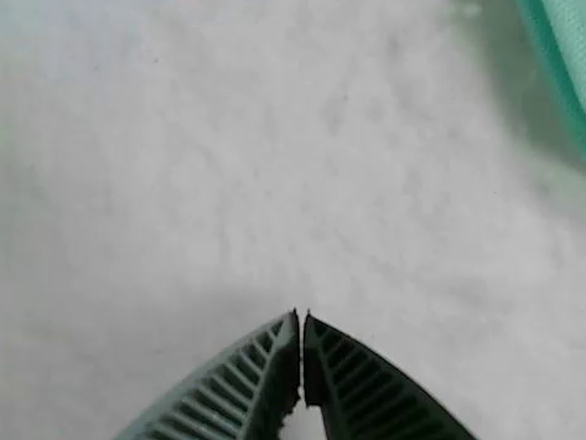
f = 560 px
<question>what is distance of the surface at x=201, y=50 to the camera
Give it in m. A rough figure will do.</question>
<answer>Its depth is about 0.19 m.</answer>
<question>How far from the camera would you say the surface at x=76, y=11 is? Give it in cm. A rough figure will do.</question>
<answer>Its depth is about 20 cm.</answer>
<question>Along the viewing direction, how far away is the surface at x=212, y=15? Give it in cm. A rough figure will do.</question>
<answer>Roughly 20 cm.</answer>
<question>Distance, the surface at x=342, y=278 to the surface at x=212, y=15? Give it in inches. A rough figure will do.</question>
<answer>They're about 4 in apart.</answer>
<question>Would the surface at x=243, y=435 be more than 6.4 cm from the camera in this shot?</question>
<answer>Yes</answer>
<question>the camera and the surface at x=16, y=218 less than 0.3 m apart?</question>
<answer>Yes</answer>
